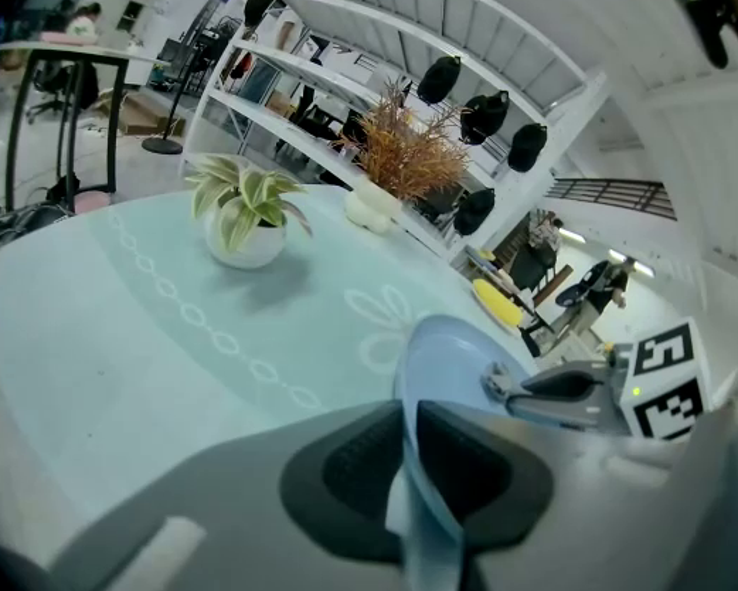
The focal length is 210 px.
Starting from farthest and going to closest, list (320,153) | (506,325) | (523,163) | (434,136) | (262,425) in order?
(320,153) → (523,163) → (506,325) → (434,136) → (262,425)

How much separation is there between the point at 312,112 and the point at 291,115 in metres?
0.416

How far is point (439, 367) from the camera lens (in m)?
0.186

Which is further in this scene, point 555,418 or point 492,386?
point 492,386

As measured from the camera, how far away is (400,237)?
0.491 meters

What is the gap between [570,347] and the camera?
3.037 ft

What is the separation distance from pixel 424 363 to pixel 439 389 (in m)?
0.026

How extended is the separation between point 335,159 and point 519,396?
132.2 cm

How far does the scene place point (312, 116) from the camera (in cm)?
185.6

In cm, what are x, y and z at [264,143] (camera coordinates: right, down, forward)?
(-123.3, -167.7, 204.0)

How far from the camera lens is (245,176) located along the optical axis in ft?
0.351

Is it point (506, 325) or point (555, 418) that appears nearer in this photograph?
point (555, 418)

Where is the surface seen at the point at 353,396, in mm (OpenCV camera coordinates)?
(-12, 67, 137)

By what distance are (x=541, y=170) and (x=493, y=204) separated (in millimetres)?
748

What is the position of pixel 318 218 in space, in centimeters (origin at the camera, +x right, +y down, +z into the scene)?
(-7.8, -11.3, 31.0)

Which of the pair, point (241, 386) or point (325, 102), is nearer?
point (241, 386)

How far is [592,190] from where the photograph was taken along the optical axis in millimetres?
2914

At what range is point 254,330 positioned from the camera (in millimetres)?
134

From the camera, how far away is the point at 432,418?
88 mm

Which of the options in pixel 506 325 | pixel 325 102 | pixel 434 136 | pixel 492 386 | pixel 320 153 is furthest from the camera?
pixel 325 102

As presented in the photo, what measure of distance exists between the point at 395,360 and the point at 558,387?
7.44 inches

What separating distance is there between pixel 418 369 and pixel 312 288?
0.117 metres

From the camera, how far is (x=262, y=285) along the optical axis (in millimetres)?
165
